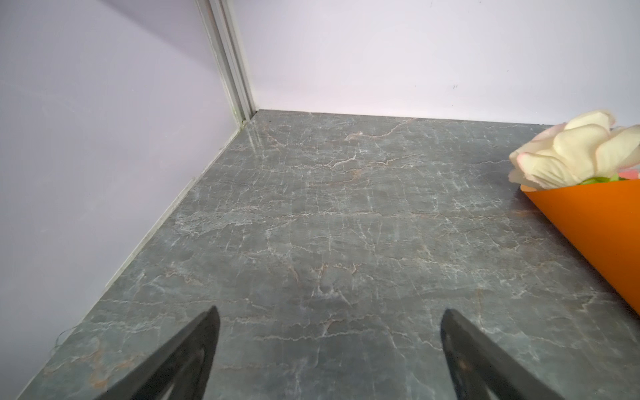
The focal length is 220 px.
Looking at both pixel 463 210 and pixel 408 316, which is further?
pixel 463 210

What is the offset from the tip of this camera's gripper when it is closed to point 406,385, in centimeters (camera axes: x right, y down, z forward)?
(5.9, 7.4, 6.5)

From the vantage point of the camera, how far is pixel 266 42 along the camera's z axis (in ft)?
1.32

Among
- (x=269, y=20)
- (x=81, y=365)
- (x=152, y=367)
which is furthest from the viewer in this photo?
(x=269, y=20)

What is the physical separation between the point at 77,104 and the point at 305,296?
27.4cm

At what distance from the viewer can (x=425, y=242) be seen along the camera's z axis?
0.766 feet

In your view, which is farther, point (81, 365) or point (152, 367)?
point (81, 365)

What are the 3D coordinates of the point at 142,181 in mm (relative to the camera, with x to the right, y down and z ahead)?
(-218, -17, 270)

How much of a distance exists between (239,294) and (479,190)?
29.3 cm

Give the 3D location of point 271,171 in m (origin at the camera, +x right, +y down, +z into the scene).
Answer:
(-0.076, -0.034, 0.327)

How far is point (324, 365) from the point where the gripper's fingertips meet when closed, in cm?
10.3

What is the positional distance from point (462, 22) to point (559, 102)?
0.20 metres

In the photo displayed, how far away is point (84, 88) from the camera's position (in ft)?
0.71

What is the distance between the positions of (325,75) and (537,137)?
1.050 feet

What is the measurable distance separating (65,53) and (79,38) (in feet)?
0.07

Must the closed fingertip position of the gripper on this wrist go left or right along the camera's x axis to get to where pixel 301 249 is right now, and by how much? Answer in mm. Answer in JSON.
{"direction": "left", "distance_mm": 23}

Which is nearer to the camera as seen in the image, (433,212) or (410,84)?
(433,212)

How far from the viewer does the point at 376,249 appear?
232mm

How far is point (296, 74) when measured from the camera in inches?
16.64

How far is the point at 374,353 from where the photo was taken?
17.3 centimetres

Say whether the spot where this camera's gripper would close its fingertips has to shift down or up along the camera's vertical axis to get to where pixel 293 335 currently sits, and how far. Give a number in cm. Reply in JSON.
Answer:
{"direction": "down", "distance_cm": 5.6}

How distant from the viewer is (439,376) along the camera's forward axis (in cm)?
16.1

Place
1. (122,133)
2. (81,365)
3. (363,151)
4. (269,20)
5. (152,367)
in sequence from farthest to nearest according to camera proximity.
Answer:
1. (269,20)
2. (363,151)
3. (122,133)
4. (81,365)
5. (152,367)

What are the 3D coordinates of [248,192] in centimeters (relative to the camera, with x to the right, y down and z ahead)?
(-10.1, -0.6, 30.2)

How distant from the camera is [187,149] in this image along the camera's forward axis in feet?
1.07

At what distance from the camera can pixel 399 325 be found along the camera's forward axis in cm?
18.5

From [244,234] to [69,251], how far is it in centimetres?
15.5
